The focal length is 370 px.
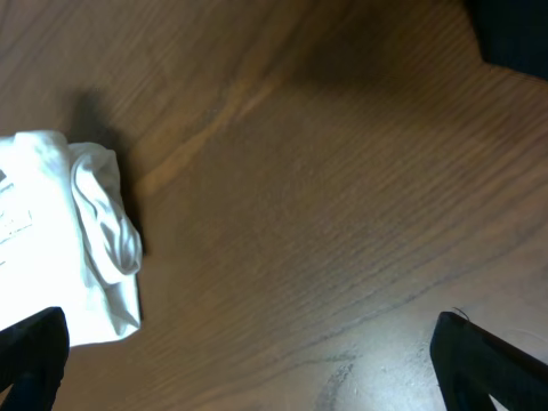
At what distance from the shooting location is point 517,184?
208mm

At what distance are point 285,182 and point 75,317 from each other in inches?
7.71

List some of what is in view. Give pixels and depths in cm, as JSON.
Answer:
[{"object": "shirt", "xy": [48, 239], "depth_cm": 26.2}]

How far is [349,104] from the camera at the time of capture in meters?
0.240

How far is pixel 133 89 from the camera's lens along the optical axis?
1.000 ft

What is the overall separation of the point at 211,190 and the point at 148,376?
173mm

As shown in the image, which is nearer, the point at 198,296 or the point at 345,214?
the point at 345,214

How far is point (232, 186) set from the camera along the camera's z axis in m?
0.274

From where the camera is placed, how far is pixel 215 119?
0.277 metres

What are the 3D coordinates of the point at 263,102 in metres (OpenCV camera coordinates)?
(-0.008, -0.073, 0.262)

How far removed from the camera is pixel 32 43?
13.78 inches

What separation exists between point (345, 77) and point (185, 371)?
0.254 m

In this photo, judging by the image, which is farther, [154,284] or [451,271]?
[154,284]

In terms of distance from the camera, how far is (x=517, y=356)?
73mm

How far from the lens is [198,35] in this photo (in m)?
0.279

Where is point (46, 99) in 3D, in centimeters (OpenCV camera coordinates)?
(-22.3, -10.3, 34.6)

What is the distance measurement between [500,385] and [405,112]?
0.598ft

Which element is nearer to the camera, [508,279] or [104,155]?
[508,279]
